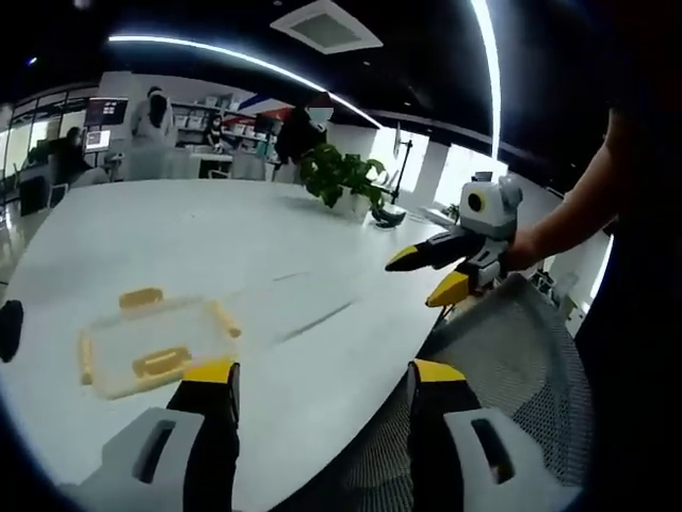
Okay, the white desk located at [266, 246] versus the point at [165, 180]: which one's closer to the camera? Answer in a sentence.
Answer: Of the white desk located at [266, 246] and the point at [165, 180], nearest the camera position is the white desk located at [266, 246].
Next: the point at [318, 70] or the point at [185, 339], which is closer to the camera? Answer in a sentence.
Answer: Of the point at [318, 70] and the point at [185, 339], the camera is closer to the point at [185, 339].
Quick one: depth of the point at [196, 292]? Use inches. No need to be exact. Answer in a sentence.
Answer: Judging by eye, the point at [196, 292] is 11 in from the camera.
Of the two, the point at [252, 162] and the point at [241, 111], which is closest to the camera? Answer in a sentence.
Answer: Between the point at [252, 162] and the point at [241, 111], the lens is nearest to the point at [252, 162].
